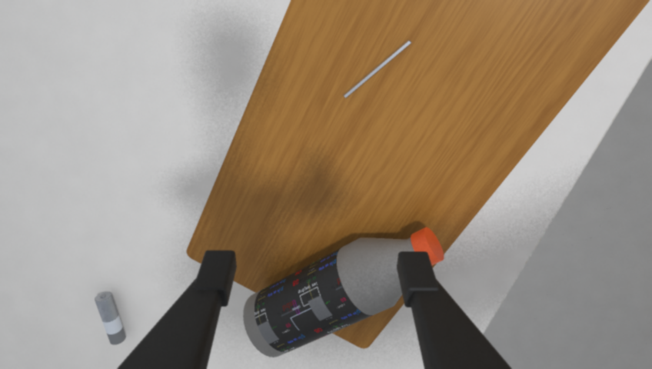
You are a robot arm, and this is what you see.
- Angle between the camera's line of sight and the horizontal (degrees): 61
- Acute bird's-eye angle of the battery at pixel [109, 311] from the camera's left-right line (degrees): 86
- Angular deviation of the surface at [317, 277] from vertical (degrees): 28
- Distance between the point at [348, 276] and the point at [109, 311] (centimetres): 31.0
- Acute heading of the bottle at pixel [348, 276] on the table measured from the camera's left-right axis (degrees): 38
